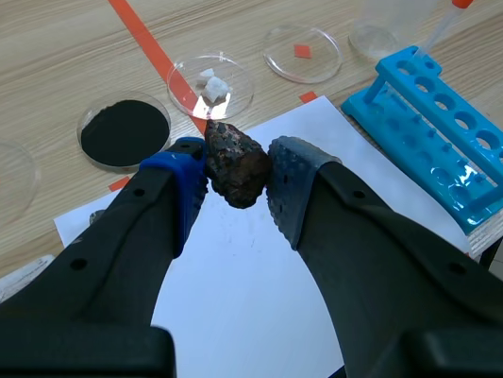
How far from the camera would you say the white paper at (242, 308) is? About 27.8 centimetres.
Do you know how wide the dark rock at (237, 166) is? The dark rock at (237, 166): about 2.6 centimetres.
